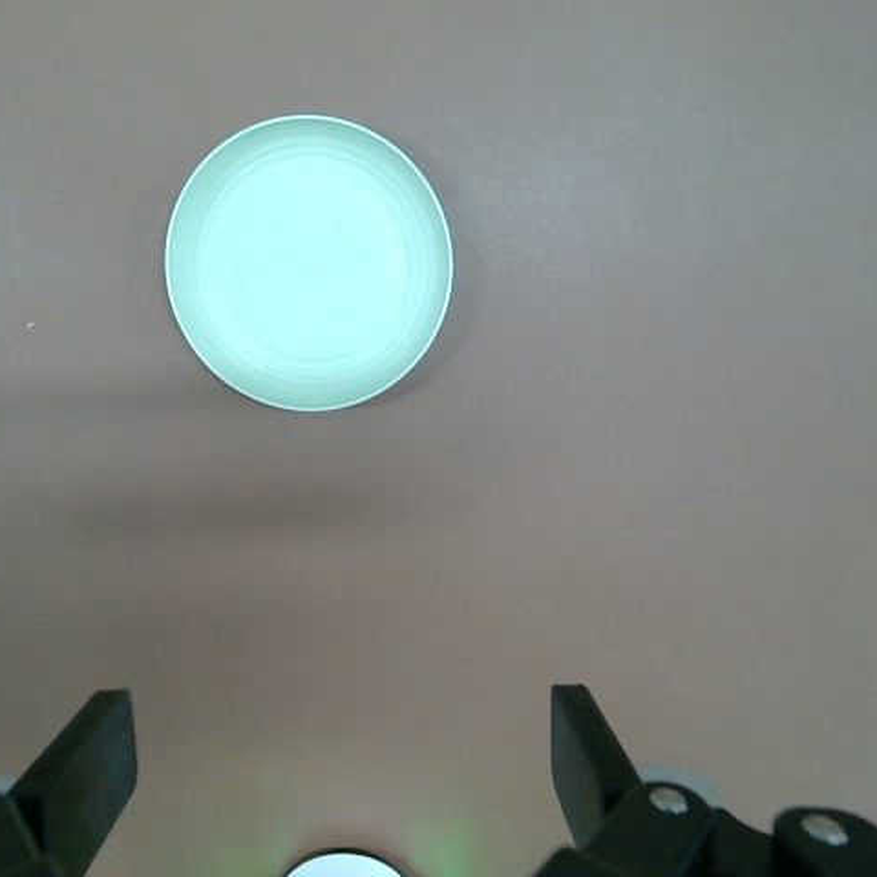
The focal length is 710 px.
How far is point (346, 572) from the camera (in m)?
0.63
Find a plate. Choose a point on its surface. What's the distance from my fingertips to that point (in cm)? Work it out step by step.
Where the fingertips would meet: pixel (343, 698), depth ≈ 16.4 cm
Plate: pixel (309, 264), depth ≈ 56.7 cm
Forward = object depth - fingertip depth = 56.7 - 16.4 = 40.3 cm
Right of the fingertips ≈ -5.4 cm
Down from the fingertips ≈ -20.2 cm
Total distance = √(forward² + right² + down²) = √(40.3² + (-5.4)² + (-20.2)²) = 45.4 cm
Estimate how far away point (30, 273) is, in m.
0.58
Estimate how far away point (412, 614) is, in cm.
63.6
